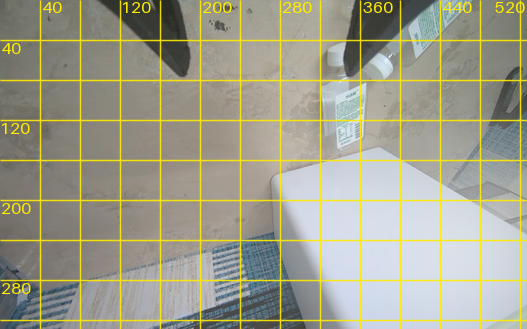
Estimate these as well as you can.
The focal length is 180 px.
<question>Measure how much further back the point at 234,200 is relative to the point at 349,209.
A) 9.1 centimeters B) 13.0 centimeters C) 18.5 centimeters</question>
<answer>A</answer>
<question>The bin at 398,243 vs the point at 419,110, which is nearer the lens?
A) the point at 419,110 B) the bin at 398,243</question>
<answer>B</answer>
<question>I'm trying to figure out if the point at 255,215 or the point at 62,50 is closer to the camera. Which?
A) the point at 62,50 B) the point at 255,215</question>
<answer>A</answer>
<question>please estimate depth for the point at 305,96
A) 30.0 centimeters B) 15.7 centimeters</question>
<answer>A</answer>
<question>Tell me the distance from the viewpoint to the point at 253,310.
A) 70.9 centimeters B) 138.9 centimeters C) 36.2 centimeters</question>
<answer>C</answer>
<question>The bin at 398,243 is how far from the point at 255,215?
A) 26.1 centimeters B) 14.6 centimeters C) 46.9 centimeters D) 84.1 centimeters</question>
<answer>A</answer>
